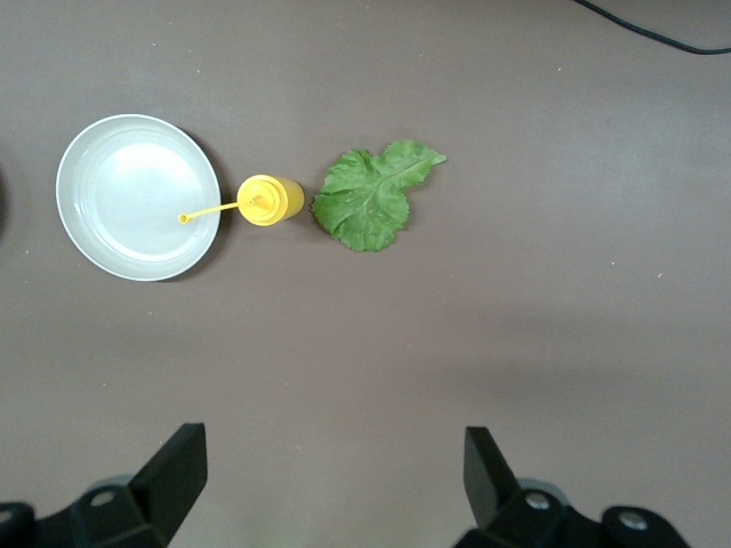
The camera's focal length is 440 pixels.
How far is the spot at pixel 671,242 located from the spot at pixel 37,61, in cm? About 81.4 cm
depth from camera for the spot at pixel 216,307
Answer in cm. About 58.0 cm
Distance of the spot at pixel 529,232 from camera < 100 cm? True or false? True
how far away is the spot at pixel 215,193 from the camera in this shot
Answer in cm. About 53.4 cm
